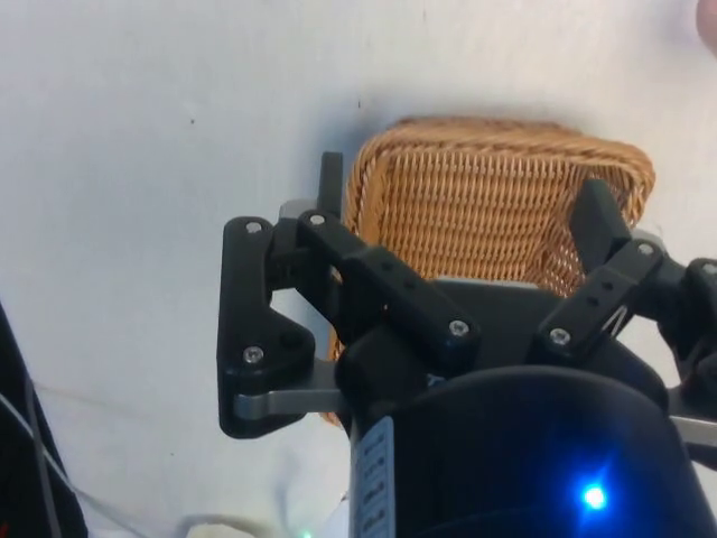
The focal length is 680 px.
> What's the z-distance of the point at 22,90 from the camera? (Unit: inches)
17.7 inches
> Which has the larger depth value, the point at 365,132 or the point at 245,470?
the point at 245,470
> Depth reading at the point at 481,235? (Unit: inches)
20.4 inches
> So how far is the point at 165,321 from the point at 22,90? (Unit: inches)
8.7 inches
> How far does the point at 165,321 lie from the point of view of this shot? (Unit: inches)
23.5 inches
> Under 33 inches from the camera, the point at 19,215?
yes
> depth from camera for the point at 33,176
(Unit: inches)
19.5 inches
